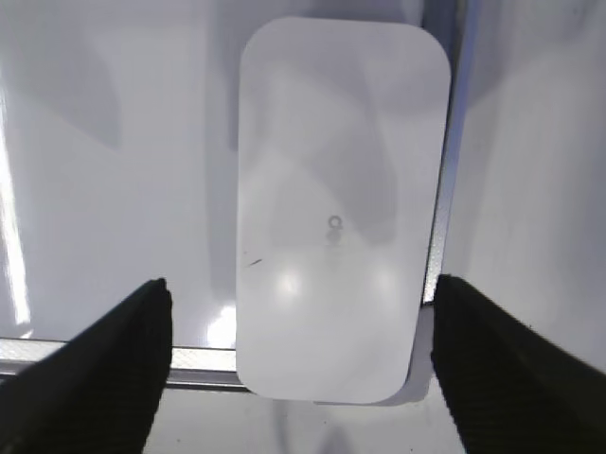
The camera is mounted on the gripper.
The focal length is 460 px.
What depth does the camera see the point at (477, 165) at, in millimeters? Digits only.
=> 182
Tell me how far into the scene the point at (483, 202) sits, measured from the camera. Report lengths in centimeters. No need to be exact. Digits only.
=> 19
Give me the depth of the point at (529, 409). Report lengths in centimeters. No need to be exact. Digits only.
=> 7
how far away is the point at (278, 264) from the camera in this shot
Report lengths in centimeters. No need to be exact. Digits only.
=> 15
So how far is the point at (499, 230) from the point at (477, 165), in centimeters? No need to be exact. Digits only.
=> 3
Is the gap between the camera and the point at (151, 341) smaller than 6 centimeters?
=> no
